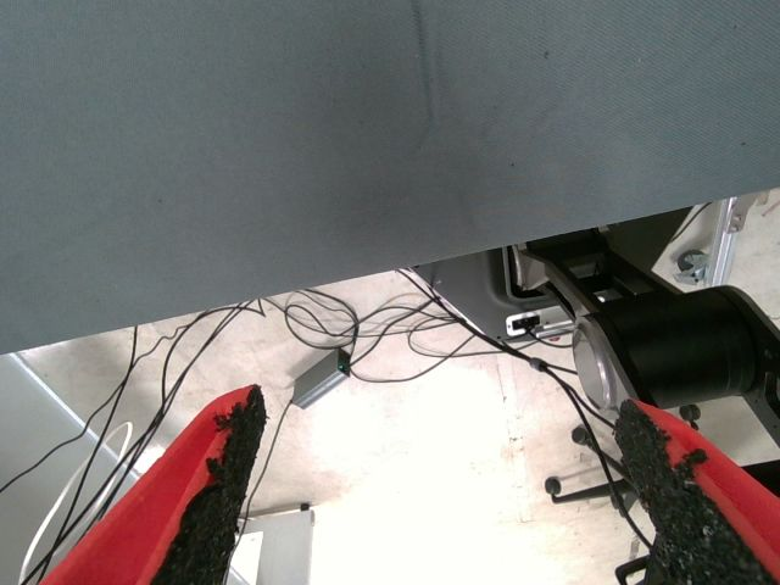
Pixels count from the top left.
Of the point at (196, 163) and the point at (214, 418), the point at (214, 418) is higher.
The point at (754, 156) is 0.0cm above the tabletop.
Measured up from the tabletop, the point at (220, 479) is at 15.5cm.
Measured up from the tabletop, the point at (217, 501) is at 15.8cm.
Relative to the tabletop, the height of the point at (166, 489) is 15.8cm.
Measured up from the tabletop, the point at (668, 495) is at 16.0cm.
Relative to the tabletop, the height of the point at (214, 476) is 15.5cm.
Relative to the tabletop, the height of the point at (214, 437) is 14.7cm.
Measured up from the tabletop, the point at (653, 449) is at 15.2cm.
